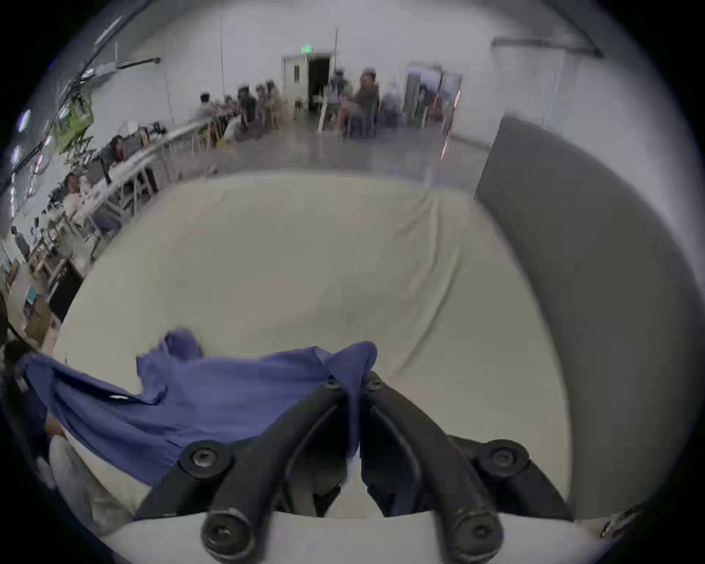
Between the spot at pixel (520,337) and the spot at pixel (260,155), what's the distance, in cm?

354.7 cm

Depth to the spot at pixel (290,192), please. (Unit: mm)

822 mm

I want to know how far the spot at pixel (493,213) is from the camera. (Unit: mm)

796 mm

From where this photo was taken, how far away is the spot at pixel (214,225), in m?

0.667 m

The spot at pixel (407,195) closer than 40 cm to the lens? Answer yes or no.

no

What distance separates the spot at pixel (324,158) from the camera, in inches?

99.9 in

